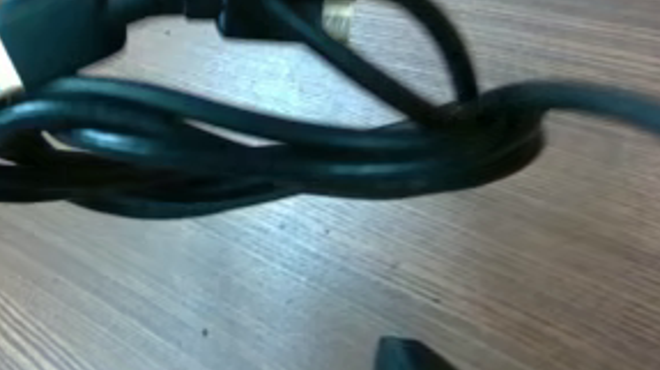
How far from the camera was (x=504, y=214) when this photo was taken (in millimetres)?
361

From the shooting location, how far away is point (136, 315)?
0.426 metres

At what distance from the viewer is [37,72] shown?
0.158m

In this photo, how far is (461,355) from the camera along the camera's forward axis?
1.155 feet

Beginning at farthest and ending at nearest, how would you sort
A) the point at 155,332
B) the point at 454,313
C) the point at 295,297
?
the point at 155,332
the point at 295,297
the point at 454,313

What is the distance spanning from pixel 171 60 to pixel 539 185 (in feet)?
0.777

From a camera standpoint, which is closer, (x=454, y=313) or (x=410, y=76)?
(x=454, y=313)

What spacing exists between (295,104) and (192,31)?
10.1cm

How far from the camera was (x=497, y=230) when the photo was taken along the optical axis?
361mm

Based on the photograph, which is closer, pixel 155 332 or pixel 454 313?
pixel 454 313

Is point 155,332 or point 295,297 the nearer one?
point 295,297

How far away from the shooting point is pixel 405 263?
1.223ft

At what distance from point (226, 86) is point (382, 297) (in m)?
0.159

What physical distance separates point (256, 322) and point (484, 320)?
0.371 feet

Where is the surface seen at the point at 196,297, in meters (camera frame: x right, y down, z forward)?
(-0.074, 0.062, 0.414)

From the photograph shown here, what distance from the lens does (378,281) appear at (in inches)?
14.81

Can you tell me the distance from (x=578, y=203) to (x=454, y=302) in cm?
6.8

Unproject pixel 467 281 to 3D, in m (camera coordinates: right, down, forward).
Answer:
(0.059, 0.042, 0.360)

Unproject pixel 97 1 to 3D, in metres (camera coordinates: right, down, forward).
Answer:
(-0.050, -0.040, 0.154)

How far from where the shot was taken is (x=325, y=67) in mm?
422

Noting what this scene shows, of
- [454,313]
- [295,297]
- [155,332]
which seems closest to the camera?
[454,313]

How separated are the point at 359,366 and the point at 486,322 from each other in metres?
0.061

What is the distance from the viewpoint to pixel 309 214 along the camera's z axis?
401mm
